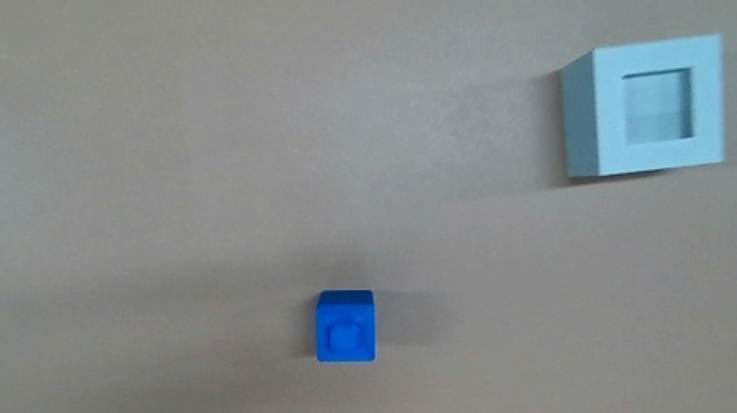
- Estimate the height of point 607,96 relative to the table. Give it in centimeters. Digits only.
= 7.8
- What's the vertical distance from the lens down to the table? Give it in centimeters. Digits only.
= 56.0
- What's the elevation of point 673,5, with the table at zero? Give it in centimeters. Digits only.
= 0.0
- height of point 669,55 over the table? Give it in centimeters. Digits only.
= 7.9
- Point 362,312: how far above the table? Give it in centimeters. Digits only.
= 6.6
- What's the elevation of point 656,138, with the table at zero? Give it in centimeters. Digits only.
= 7.1
